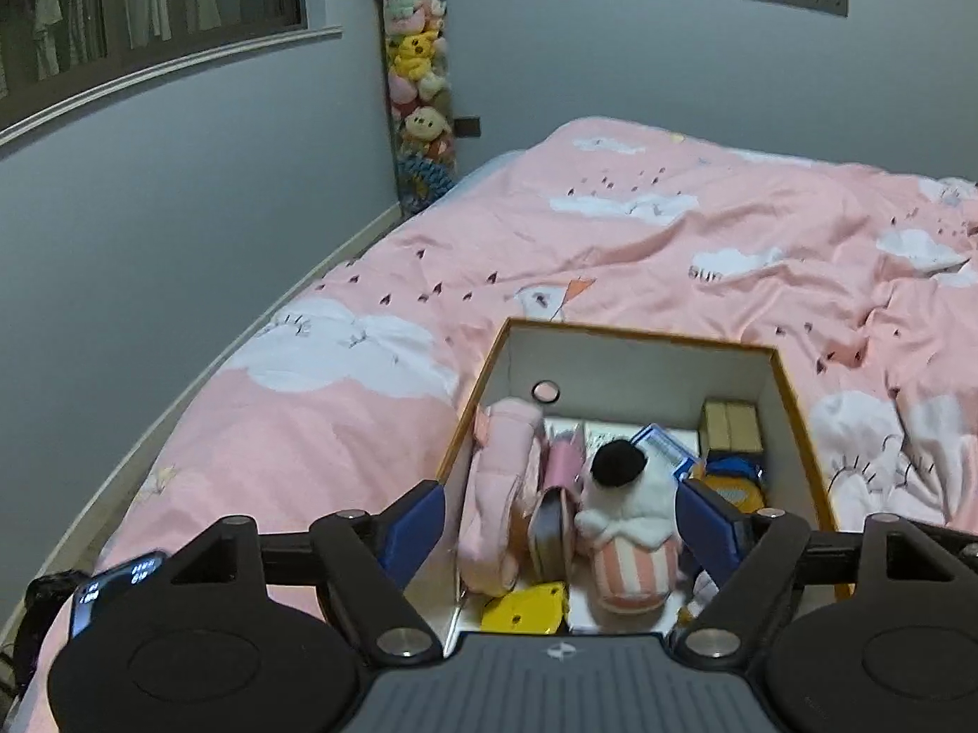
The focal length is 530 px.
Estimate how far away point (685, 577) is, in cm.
33.9
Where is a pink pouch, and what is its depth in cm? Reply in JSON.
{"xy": [501, 492], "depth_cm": 29.8}
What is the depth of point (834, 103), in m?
1.578
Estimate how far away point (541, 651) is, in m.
0.060
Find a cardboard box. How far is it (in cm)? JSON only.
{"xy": [611, 374], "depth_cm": 41.9}
